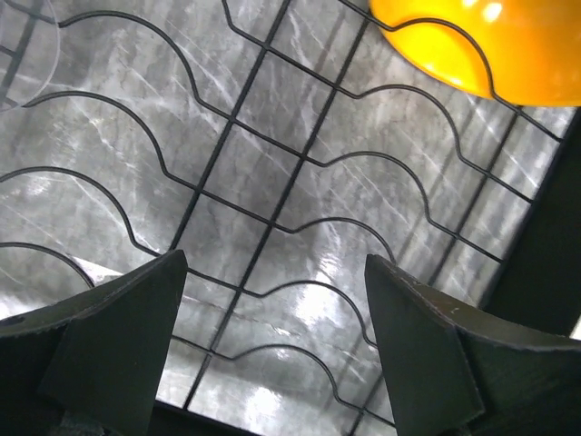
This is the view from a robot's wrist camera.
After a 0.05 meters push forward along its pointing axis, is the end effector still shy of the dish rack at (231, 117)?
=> yes
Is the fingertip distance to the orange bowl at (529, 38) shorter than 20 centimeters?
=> yes
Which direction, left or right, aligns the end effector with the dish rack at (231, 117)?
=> left
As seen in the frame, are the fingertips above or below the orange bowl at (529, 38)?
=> below
